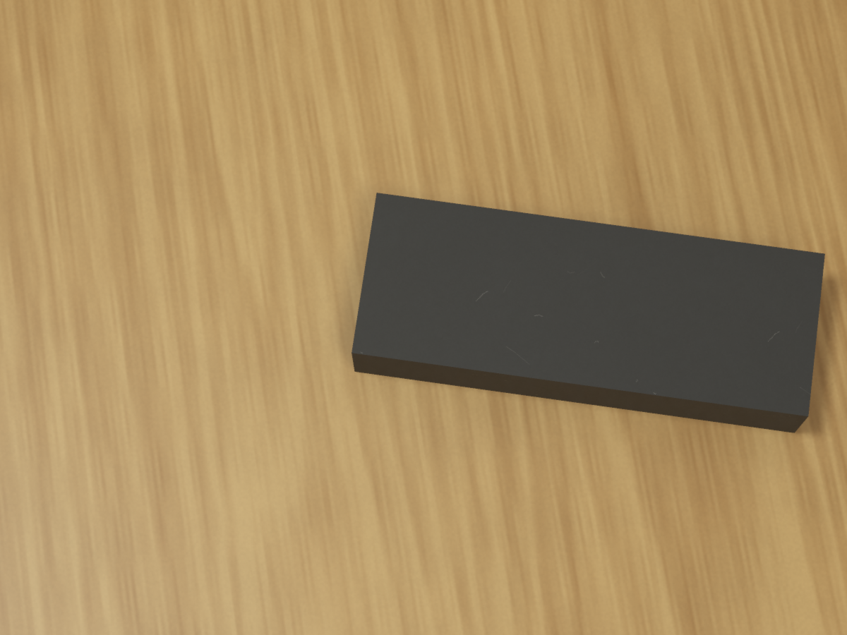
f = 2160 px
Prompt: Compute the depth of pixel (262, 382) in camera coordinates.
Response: 455 mm.

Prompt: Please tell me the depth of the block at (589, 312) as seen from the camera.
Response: 440 mm.

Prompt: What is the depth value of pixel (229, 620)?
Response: 443 mm.

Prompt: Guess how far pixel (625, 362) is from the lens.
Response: 438 mm.

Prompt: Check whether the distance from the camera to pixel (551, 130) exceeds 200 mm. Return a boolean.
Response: True

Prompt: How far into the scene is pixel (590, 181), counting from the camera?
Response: 466 mm.

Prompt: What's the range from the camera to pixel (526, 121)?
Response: 469 mm.

